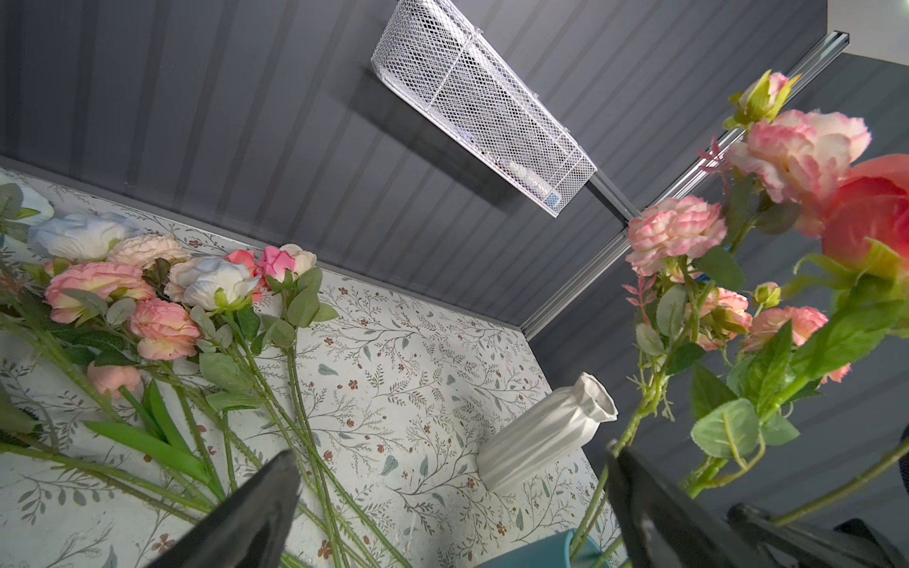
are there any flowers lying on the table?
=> yes, there's a bunch of flowers lying on the left side of the table.
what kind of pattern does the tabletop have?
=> it has a print of leafy branches and little flowers on a white background.
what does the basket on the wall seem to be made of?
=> white metal mesh
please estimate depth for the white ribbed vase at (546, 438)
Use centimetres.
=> 47.1
